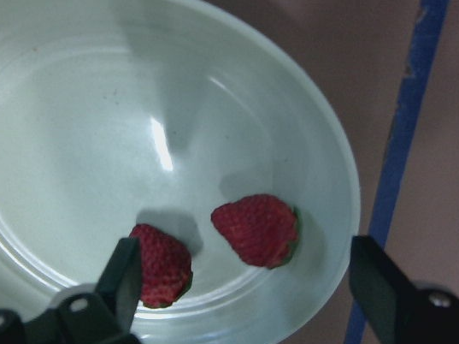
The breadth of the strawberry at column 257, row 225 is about 0.029 metres.
